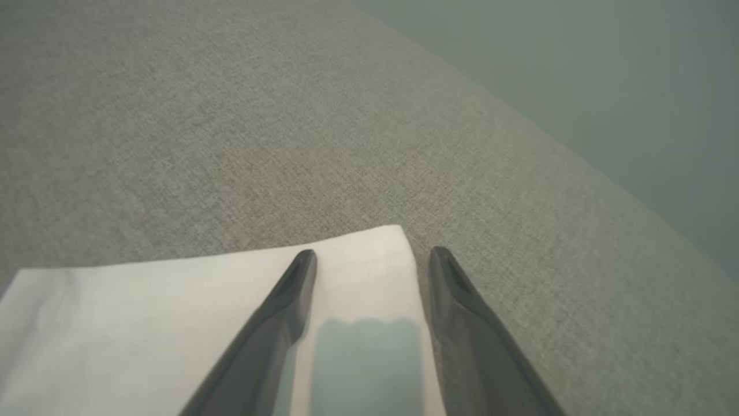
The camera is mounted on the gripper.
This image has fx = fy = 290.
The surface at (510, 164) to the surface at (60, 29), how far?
My estimate is 34.9 cm.
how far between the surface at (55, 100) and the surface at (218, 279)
roughly 17.5 cm
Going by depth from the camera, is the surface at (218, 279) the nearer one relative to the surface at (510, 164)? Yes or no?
Yes.
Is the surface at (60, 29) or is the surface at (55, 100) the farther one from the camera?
The farther one is the surface at (60, 29).
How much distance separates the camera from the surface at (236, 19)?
The camera is 21.0 cm from the surface at (236, 19).
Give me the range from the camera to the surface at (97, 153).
14.4 cm from the camera.
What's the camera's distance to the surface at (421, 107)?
16.6 cm or so.
